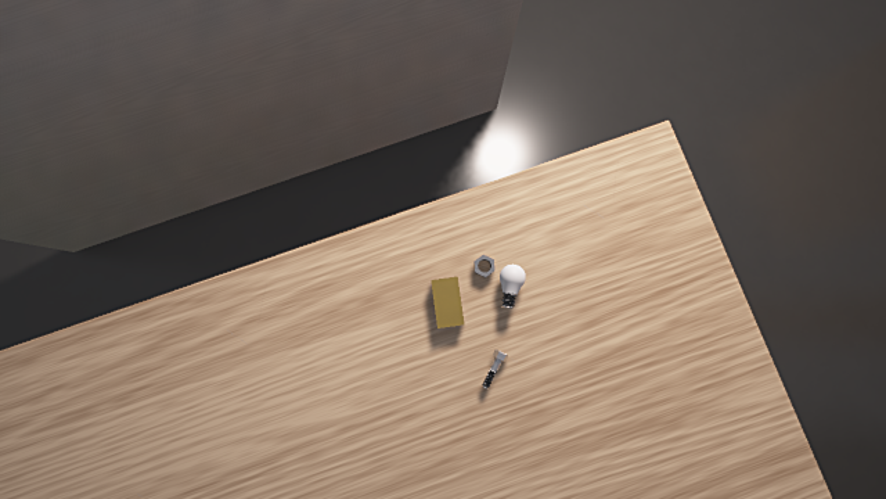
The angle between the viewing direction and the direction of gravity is 8 degrees.
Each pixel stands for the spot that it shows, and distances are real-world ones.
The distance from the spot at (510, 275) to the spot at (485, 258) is 3.1 centimeters.
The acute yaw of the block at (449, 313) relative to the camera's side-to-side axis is 82 degrees.
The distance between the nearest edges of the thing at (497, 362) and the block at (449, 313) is 3.7 centimeters.
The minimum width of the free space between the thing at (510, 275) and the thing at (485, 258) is 0.6 centimeters.
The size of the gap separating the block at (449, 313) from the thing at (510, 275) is 3.7 centimeters.
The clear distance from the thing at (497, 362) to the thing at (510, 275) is 4.0 centimeters.
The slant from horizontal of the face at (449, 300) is 0 degrees.
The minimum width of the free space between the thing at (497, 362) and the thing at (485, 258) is 6.9 centimeters.
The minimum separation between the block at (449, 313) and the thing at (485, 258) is 1.8 centimeters.
